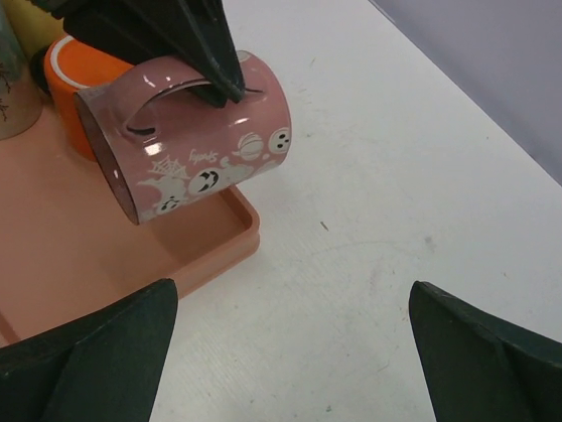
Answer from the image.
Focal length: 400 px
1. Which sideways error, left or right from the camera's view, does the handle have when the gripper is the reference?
Left
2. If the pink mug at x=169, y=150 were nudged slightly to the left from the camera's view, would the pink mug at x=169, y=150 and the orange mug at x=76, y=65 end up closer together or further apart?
Closer together
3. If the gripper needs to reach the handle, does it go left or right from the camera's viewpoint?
Left
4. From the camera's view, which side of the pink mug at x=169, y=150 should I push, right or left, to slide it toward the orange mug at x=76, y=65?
Right
